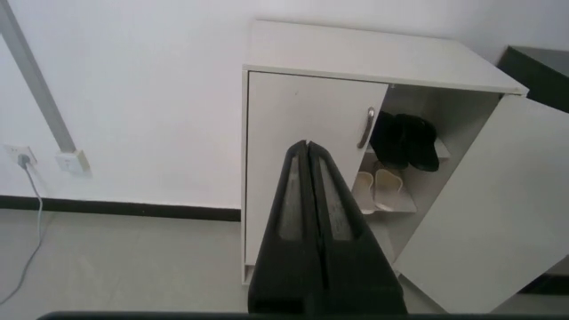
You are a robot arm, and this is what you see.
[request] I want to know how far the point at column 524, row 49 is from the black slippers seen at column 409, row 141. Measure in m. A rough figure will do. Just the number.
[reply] 0.37
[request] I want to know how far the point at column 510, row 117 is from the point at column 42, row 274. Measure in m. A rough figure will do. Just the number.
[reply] 1.32
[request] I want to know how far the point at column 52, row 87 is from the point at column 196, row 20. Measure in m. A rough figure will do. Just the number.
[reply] 0.44
